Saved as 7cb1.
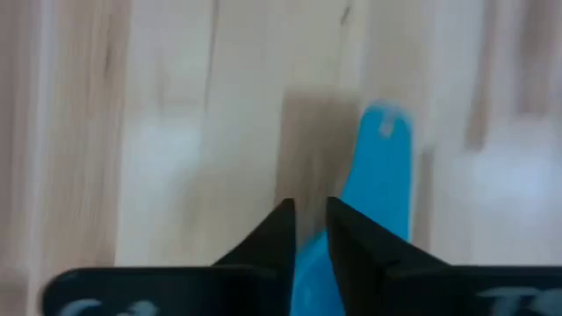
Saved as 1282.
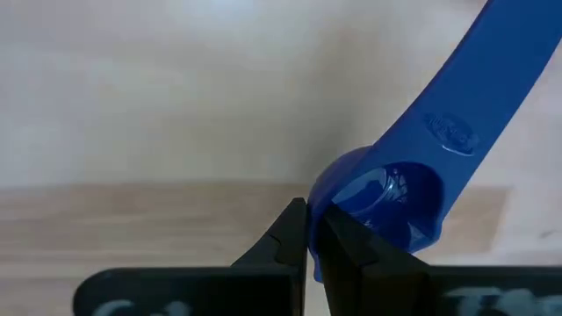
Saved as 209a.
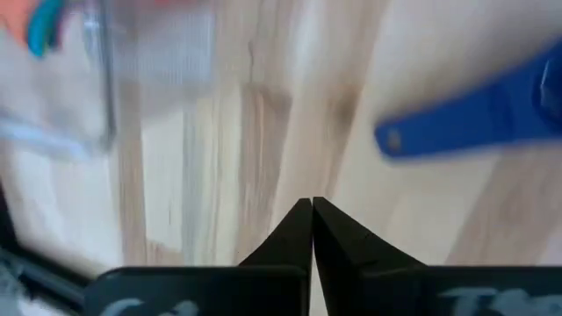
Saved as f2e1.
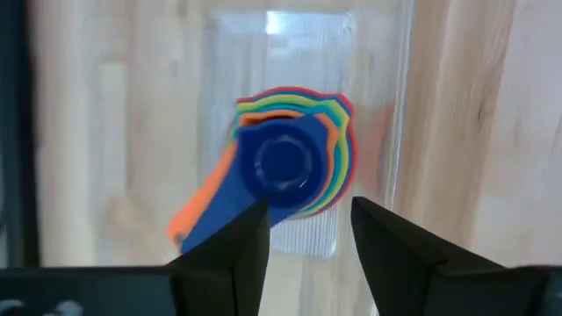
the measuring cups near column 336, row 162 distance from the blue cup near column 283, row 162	3.0 centimeters
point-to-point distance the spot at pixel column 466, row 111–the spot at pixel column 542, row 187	8.0 centimeters
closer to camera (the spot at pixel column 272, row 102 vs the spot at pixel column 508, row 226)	the spot at pixel column 272, row 102
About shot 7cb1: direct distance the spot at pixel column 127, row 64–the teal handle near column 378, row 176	14.7 centimeters
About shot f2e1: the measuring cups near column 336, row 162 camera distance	15.8 centimeters
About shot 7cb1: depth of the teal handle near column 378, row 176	13.9 centimeters
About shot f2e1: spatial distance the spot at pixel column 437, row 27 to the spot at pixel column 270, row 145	15.8 centimeters
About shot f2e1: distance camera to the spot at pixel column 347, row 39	21.8 centimeters
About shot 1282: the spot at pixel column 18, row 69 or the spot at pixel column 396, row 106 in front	the spot at pixel column 18, row 69
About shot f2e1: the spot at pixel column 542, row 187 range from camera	21.1 centimeters
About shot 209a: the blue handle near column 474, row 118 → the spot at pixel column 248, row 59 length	14.2 centimeters
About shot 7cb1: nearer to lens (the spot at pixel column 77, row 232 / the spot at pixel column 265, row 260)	the spot at pixel column 265, row 260
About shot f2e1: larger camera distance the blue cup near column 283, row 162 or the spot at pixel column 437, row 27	the spot at pixel column 437, row 27
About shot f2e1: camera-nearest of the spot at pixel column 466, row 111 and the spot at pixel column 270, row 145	the spot at pixel column 270, row 145
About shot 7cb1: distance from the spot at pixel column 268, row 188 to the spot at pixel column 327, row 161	3.9 centimeters
